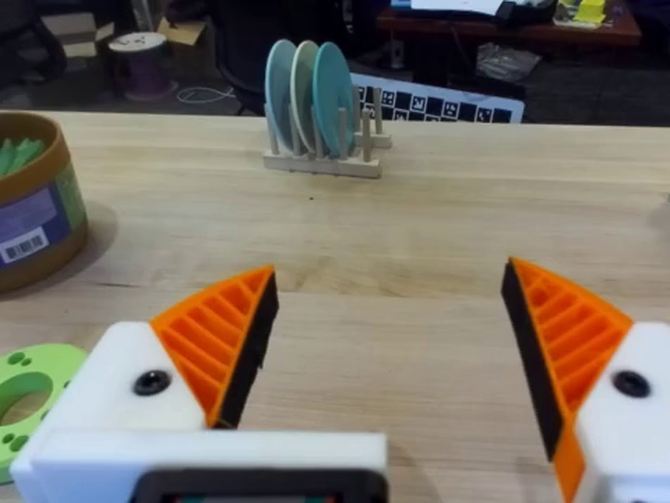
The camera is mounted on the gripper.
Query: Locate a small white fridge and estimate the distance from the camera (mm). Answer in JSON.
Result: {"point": null, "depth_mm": null}
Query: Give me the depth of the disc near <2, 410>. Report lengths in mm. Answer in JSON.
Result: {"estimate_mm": 337}
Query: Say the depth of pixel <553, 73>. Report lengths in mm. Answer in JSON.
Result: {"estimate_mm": 2928}
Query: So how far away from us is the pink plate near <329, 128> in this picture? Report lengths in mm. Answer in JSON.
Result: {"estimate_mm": null}
